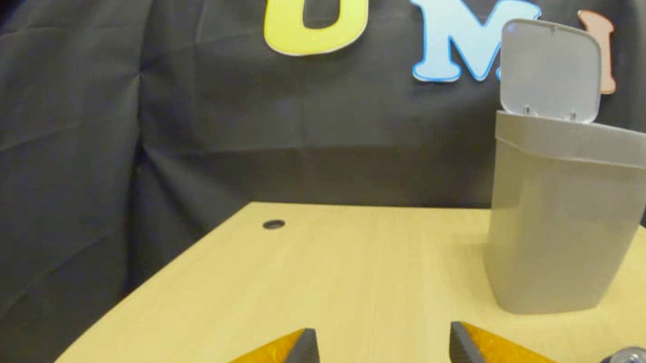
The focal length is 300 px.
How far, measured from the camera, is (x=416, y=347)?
0.249 metres

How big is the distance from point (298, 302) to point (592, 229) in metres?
0.373

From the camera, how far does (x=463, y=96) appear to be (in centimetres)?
50.0

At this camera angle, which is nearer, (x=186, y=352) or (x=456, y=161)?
(x=186, y=352)

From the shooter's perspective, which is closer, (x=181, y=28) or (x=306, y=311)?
(x=306, y=311)

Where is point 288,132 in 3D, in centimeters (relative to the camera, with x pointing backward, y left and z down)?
(-59.2, 7.2, -11.4)

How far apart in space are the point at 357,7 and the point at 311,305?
1.915ft

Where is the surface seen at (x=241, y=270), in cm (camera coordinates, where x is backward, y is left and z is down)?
(-44.2, 13.7, 15.9)

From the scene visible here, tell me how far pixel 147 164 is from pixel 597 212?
2.976 ft

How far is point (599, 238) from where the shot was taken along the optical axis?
20.8 centimetres

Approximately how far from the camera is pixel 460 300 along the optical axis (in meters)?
0.317

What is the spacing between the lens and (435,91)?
50.9 centimetres

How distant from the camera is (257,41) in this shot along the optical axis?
1.767 feet

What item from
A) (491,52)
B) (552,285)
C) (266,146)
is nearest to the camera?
(552,285)

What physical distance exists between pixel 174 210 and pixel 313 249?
1.470 ft

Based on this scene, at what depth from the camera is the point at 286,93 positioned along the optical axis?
565 mm

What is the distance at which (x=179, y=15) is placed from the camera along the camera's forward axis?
537 millimetres

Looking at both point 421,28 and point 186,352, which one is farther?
point 421,28

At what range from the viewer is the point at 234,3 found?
510mm

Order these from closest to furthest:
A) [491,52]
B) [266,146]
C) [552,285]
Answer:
1. [552,285]
2. [491,52]
3. [266,146]

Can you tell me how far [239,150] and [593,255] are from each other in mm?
660

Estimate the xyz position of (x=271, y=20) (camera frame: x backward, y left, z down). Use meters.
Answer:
(-0.513, 0.121, -0.373)

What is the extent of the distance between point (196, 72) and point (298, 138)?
0.990ft
